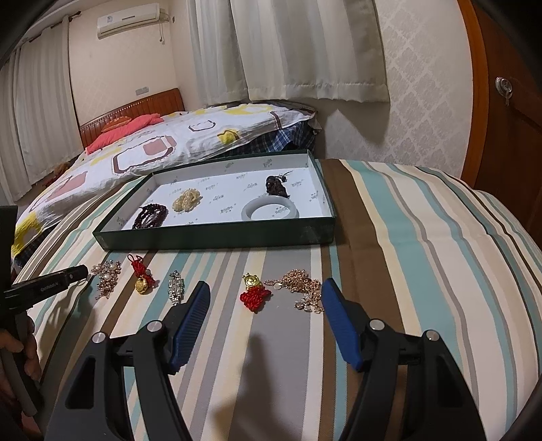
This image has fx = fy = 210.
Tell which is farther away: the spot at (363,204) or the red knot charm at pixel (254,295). The spot at (363,204) is more distant.
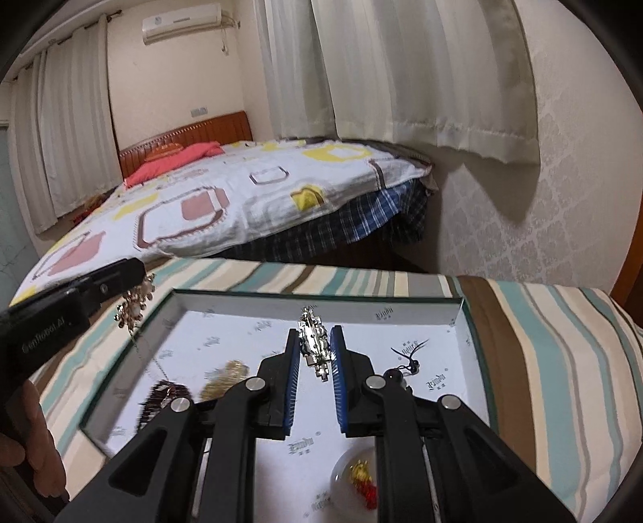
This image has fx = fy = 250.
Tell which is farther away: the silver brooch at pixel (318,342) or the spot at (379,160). The spot at (379,160) is more distant.
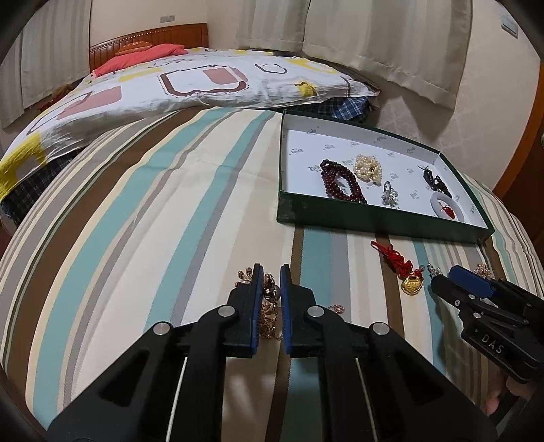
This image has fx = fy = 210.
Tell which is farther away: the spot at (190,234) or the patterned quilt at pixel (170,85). The patterned quilt at pixel (170,85) is more distant.
